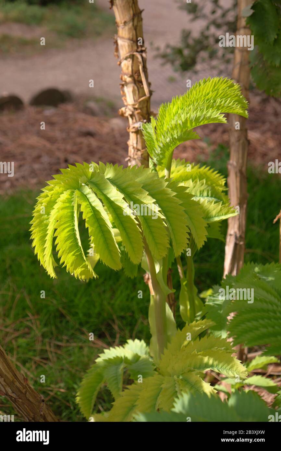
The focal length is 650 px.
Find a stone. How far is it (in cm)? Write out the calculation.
Pixel: (50, 97)
Edge pixels: (30, 100), (70, 95)
Apparent size = sqrt((70 - 30)**2 + (100 - 95)**2) = 40 px
Actual size ~ 22.0 cm
Depth = focal length * actual size / apparent size = 650 * 22.0 / 40 = 357.5 cm
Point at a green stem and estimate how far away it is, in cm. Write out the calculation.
Pixel: (157, 305)
Edge pixels: (144, 238), (159, 359)
Apparent size = sqrt((159 - 144)**2 + (359 - 238)**2) = 122 px
Actual size ~ 22.3 cm
Depth = focal length * actual size / apparent size = 650 * 22.3 / 122 = 118.8 cm
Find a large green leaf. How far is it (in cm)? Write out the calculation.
Pixel: (191, 115)
Edge pixels: (146, 145), (238, 84)
Apparent size = sqrt((238 - 146)**2 + (145 - 84)**2) = 110 px
Actual size ~ 18.2 cm
Depth = focal length * actual size / apparent size = 650 * 18.2 / 110 = 107.5 cm
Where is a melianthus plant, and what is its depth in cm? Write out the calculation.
Pixel: (150, 248)
Edge pixels: (139, 410), (164, 105)
Apparent size = sqrt((164 - 139)**2 + (410 - 105)**2) = 306 px
Actual size ~ 50.8 cm
Depth = focal length * actual size / apparent size = 650 * 50.8 / 306 = 107.9 cm
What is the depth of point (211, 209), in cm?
118.7
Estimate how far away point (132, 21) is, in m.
1.23
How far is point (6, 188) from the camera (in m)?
2.48
